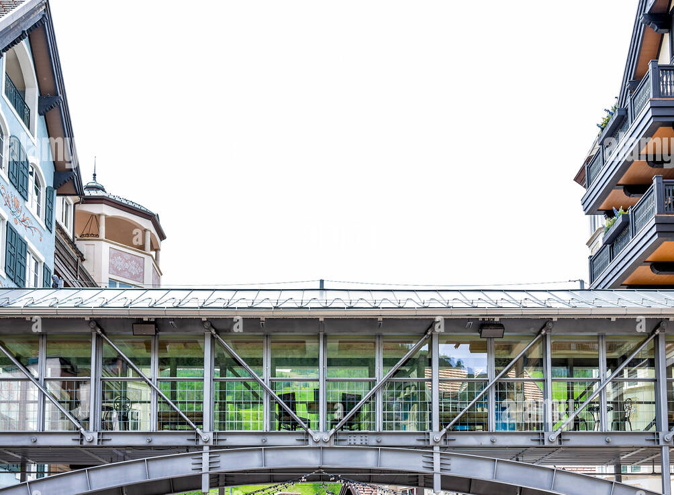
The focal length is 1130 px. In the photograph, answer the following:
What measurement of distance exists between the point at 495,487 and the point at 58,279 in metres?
24.9

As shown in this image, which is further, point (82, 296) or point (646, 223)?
point (646, 223)

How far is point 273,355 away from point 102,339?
369cm

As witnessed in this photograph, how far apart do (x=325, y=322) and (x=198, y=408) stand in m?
3.30

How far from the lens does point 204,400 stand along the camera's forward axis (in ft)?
78.8

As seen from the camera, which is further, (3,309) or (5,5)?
(5,5)

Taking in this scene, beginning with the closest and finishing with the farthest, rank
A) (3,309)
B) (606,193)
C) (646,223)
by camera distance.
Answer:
1. (3,309)
2. (646,223)
3. (606,193)

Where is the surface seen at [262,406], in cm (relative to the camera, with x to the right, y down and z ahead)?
(-160, 343, 2429)

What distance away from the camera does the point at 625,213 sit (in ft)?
128

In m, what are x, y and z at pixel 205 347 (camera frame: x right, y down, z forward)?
(-2.81, 2.15, 24.17)

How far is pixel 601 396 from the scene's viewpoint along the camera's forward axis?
80.4 ft

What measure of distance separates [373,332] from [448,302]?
5.69 feet

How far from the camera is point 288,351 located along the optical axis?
24589 mm

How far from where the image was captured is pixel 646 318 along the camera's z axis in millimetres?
24163

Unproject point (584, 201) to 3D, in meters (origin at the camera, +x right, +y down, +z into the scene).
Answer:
(10.04, -1.86, 45.93)

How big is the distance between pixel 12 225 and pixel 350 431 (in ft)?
55.8

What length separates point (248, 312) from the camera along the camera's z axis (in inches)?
910

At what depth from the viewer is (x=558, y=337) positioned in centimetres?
2460

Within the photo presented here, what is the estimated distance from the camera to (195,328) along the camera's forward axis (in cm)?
2429

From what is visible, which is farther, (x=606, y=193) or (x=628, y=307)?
(x=606, y=193)

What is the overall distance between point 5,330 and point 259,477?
277 inches

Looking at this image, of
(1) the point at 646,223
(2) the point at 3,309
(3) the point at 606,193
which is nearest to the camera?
(2) the point at 3,309

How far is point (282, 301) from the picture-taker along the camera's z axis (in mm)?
24126
